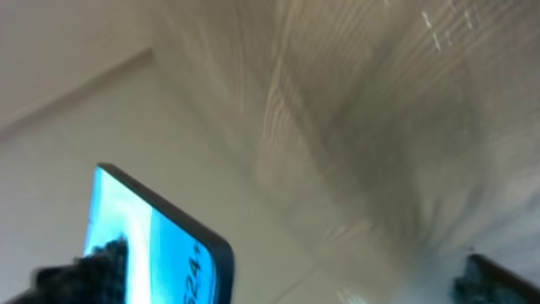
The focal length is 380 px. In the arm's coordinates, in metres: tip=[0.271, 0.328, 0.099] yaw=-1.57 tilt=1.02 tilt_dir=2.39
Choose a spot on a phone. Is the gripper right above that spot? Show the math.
Phone: at (180, 271)
Where the gripper would land: (537, 46)
Offset right in the image ~ -0.030 m
Offset up in the image ~ -0.036 m
Image right, in the arm's axes = (cos(yaw), sin(yaw)) = (cos(-1.57), sin(-1.57)) = (0.001, -1.000)
Image up, in the arm's axes = (-sin(yaw), cos(yaw)) = (1.000, 0.001)
Move = offset right * image right + offset up * image up = -0.030 * (0.001, -1.000) + (-0.036) * (1.000, 0.001) = (-0.036, 0.030) m
New position = tip + move = (0.271, 0.328) + (-0.036, 0.030) = (0.235, 0.358) m
Length of the move = sqrt((-0.036)**2 + 0.030**2) = 0.047 m
Lined up (within 0.02 m)? 0.047 >= 0.02, so no
